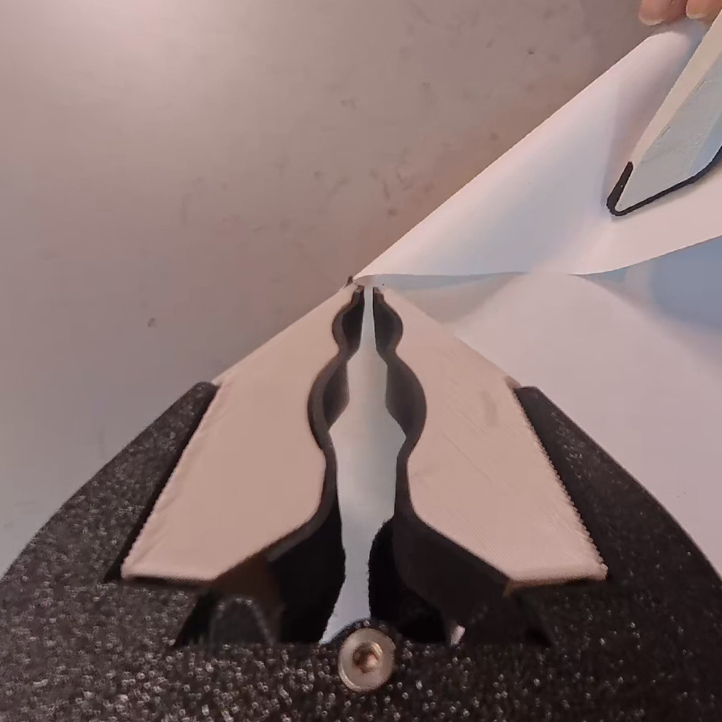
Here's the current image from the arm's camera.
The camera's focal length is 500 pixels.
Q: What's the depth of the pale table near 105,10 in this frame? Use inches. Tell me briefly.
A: Maybe 6.4 inches.
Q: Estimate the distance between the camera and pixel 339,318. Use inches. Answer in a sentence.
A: It's about 4.7 inches away.
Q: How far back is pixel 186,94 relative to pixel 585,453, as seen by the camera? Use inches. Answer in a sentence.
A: I'd say 3.1 inches.
